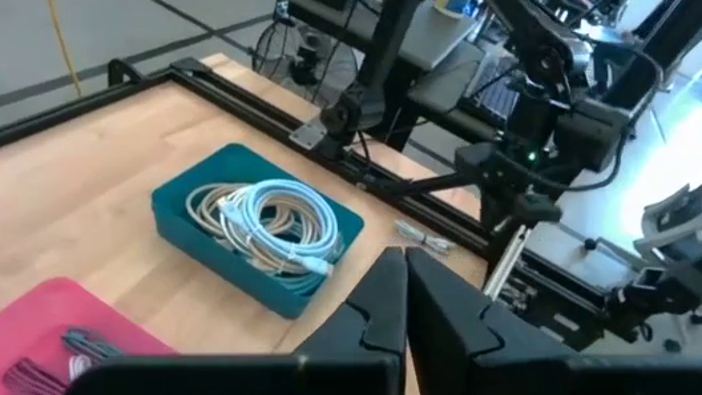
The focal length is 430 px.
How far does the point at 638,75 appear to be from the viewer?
0.532m

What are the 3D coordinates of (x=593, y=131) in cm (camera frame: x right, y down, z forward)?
(27.6, -7.6, 47.9)

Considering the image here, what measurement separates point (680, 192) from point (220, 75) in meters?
2.178

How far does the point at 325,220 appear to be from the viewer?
621mm

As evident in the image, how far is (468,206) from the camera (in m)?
0.877

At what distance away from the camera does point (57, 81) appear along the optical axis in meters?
2.026

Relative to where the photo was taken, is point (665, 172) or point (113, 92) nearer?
point (113, 92)

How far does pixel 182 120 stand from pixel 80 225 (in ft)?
0.952

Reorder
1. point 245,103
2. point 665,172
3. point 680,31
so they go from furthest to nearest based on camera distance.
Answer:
point 665,172 > point 245,103 > point 680,31

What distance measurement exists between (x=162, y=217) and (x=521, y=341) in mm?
570

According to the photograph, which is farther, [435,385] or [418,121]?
[418,121]

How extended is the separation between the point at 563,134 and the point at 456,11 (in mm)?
998

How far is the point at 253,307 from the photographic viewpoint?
0.568m

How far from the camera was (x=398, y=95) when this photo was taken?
1078 mm

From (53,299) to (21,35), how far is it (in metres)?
2.402

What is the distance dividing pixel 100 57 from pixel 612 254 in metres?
3.007

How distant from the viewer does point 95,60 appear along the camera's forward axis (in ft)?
7.362

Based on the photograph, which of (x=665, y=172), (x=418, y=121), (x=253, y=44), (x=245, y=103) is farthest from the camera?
(x=665, y=172)

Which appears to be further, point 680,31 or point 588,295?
point 588,295

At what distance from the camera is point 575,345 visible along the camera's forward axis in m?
0.778

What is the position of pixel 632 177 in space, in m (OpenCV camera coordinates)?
(2.151, -0.152, 3.212)

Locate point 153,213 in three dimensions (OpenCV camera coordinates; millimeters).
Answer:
(-283, 23, 624)

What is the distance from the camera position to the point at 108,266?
546 mm
